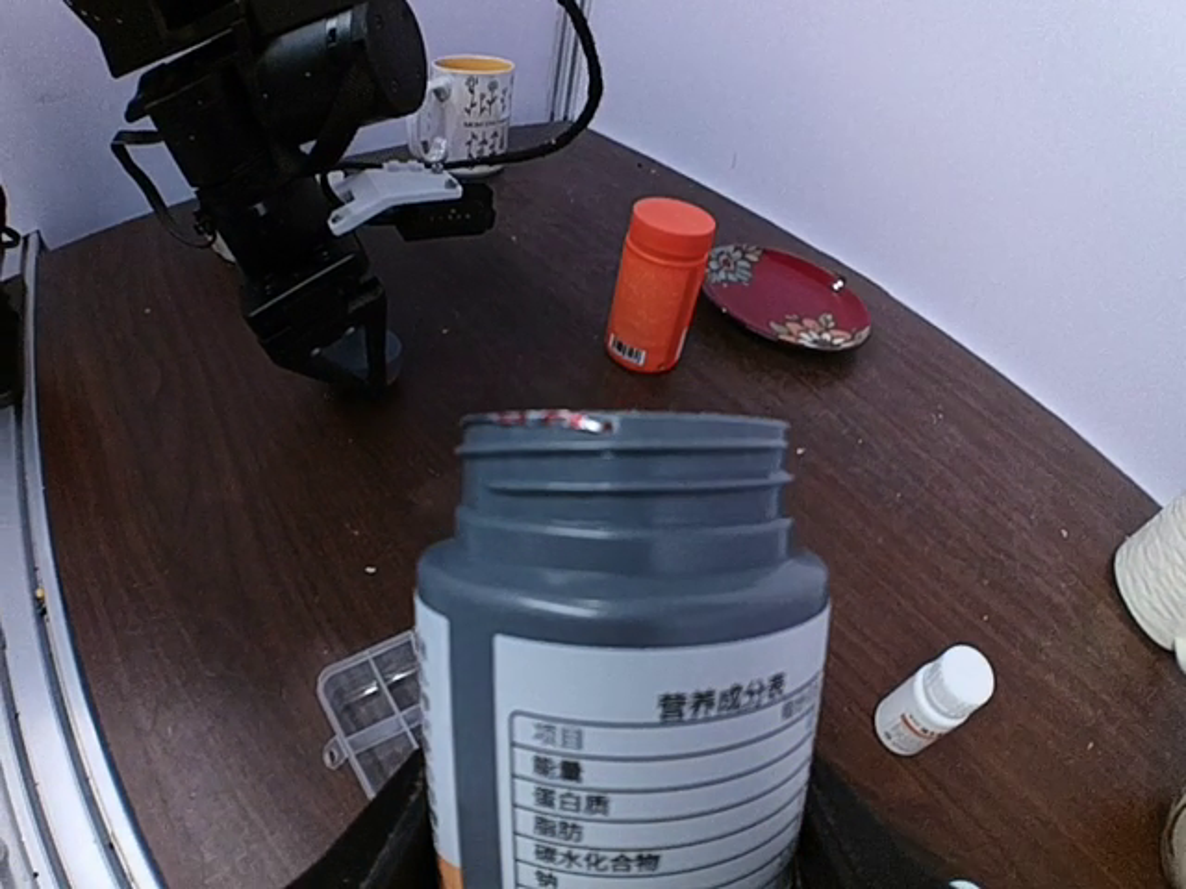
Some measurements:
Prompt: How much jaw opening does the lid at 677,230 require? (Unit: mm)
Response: My estimate is 48 millimetres.

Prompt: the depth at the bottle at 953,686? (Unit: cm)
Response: The camera is 21.9 centimetres from the bottle at 953,686.

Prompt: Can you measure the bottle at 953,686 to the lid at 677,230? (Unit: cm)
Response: Roughly 27.8 centimetres.

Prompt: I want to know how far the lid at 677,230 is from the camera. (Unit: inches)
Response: Close to 13.8 inches.

